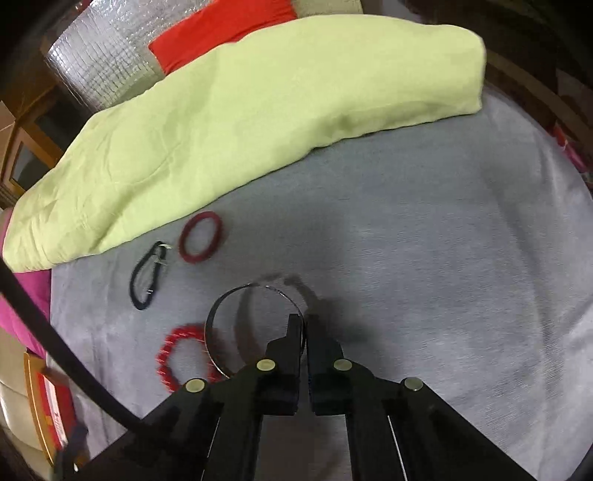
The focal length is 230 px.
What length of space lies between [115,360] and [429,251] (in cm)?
30.3

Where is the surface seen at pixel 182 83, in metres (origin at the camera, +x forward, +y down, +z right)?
(0.170, -0.197, -0.131)

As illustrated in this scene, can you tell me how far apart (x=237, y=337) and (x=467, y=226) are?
176mm

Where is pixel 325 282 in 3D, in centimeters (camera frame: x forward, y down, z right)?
(14.0, 1.3, 1.6)

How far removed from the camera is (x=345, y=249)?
0.14 m

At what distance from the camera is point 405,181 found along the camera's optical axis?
153mm

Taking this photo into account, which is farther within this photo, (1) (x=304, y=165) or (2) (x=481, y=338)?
(1) (x=304, y=165)

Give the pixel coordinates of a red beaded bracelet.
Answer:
[178,355]

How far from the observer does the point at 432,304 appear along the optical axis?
0.386 ft

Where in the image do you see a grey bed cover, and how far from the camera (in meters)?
(426, 241), 0.133 meters

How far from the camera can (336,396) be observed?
68mm

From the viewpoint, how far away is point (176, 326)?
157mm

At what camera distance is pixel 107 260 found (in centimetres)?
22.9

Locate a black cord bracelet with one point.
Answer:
(146, 276)

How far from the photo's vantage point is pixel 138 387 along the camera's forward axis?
14.6cm

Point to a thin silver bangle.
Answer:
(222, 307)

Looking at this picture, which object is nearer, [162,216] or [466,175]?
[466,175]

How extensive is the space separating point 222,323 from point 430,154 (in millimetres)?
213

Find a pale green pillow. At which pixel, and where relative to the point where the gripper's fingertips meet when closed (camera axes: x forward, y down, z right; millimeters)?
[259, 93], offset (26, -181, -36)

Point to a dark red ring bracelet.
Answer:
(202, 237)

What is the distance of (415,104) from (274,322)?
20.3 centimetres

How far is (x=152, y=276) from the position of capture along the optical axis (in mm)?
175
